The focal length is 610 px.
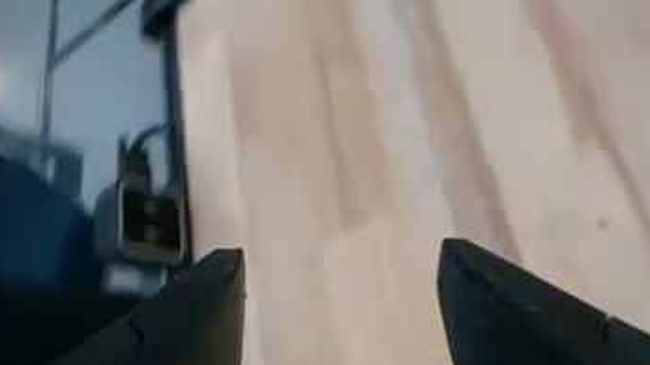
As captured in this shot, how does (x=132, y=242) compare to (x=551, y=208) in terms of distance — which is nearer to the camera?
(x=551, y=208)

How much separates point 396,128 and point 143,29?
0.835 feet

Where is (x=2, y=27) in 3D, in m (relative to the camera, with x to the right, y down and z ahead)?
(-1.489, -0.717, 2.672)

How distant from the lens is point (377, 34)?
0.322 metres

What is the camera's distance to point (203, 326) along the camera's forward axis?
2.86 inches

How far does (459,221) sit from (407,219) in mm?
25

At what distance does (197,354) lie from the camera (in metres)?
0.070

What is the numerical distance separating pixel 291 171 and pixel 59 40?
234.8 centimetres

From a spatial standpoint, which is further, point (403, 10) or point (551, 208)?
point (403, 10)

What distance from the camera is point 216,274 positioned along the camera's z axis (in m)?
0.089

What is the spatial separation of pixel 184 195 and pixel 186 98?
0.245 ft

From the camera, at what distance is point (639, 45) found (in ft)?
0.790

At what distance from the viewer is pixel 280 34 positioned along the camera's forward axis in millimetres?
369

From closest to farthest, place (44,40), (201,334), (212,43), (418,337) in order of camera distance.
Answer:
(201,334)
(418,337)
(212,43)
(44,40)

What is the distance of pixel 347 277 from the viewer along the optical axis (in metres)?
0.294

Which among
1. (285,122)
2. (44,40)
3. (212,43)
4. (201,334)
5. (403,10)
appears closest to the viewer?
(201,334)

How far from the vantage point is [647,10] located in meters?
0.243

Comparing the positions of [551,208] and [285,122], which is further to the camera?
[285,122]

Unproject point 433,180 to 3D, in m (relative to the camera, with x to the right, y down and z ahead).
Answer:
(0.048, -0.001, 0.280)

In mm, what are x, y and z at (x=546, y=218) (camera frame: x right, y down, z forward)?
(86, 14, 245)

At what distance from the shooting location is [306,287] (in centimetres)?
30.7

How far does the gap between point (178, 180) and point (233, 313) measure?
30.7 cm

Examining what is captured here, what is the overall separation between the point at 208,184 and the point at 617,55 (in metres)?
0.231
